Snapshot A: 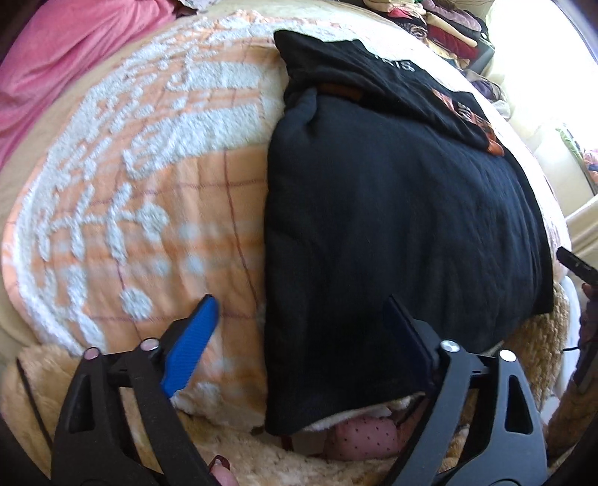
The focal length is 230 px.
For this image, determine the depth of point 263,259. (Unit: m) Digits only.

0.121

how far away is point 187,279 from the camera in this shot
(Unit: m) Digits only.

0.110

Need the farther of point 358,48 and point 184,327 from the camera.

point 358,48

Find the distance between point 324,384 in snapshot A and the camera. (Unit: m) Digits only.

0.104

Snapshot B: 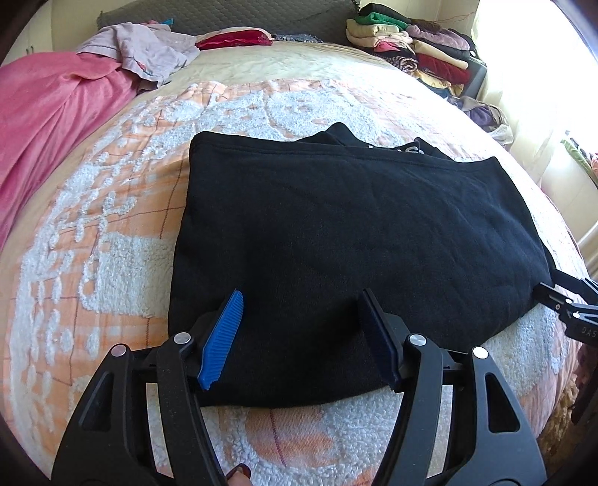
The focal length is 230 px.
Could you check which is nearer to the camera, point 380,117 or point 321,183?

point 321,183

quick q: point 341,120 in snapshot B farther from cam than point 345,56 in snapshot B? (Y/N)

N

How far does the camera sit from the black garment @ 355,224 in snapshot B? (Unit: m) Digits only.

0.155

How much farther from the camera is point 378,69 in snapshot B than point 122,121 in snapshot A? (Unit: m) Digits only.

0.555

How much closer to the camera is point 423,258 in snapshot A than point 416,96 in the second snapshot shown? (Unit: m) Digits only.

0.391

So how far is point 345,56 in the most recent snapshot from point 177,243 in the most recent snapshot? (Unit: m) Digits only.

1.155

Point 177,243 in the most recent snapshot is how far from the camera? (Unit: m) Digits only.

0.136

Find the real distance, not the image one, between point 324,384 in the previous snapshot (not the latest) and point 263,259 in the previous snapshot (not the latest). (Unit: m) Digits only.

0.076

